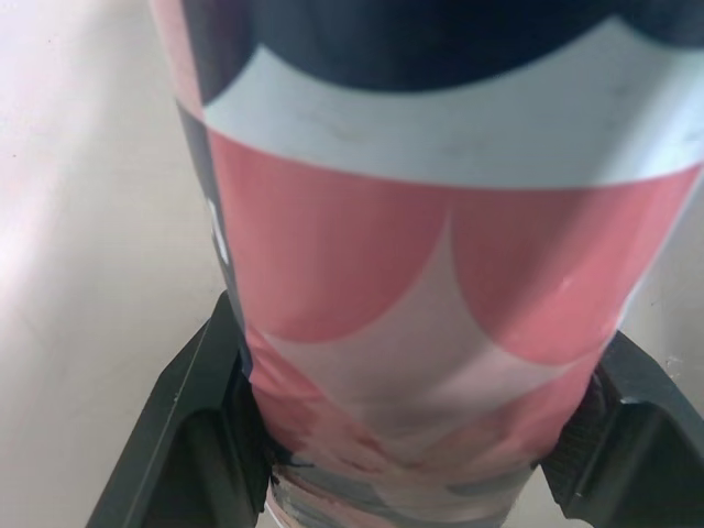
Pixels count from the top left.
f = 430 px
pixel x=199, y=372 depth estimate - 6.2 centimeters
pixel x=378, y=484 camera distance - 6.0 centimeters
farther object (pixel x=101, y=123 | pixel x=435, y=499) - pixel x=101, y=123
point-to-point distance pixel x=378, y=484–pixel x=438, y=499 - 0.9 centimeters
3D distance between pixel x=101, y=123 and pixel x=529, y=119 - 15.0 centimeters
depth of pixel x=438, y=499 - 6.2 centimeters
